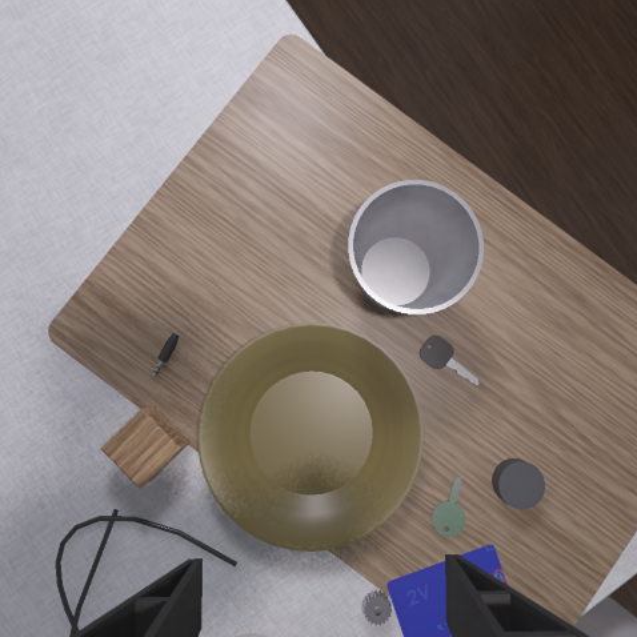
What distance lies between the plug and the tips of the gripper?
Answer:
13in
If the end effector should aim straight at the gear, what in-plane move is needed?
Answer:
Right: 2in, down: 5in
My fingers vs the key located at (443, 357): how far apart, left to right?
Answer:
Right: 4in
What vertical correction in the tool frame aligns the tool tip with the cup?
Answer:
Up: 5in
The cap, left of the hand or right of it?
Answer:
Right
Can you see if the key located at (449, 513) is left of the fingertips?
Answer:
No
